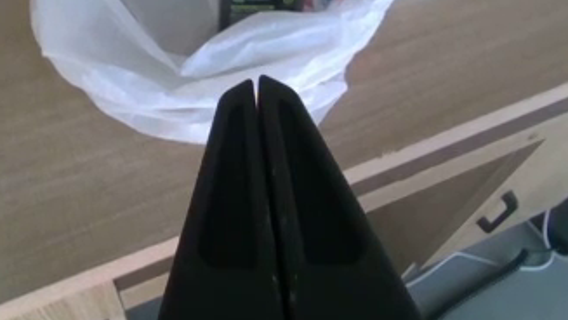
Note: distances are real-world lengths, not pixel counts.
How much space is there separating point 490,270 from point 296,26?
1160 millimetres

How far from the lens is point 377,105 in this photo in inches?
18.08

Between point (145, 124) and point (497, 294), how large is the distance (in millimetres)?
1178

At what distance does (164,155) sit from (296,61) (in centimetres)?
11.4

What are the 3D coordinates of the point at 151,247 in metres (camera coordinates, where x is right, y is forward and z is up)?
(-0.087, 0.369, -0.058)

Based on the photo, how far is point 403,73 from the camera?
1.573 ft

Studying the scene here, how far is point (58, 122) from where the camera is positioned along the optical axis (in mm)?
400

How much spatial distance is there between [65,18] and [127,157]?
0.109 meters

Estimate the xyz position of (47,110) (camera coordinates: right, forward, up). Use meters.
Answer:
(-0.176, 0.403, 0.036)

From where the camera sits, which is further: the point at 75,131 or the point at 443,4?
the point at 443,4

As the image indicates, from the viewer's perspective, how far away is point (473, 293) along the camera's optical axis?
53.61 inches

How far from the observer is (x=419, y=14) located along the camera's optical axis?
1.688 ft

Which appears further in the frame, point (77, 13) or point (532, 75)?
point (532, 75)

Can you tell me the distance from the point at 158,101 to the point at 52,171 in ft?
0.299

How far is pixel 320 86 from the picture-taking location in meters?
0.425

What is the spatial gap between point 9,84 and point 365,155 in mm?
276

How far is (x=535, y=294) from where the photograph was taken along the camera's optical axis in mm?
1380

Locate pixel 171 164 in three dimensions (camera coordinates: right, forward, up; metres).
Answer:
(-0.081, 0.399, -0.003)

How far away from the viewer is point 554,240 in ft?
4.658

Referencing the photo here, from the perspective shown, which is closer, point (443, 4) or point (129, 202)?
point (129, 202)

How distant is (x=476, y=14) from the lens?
0.524 metres
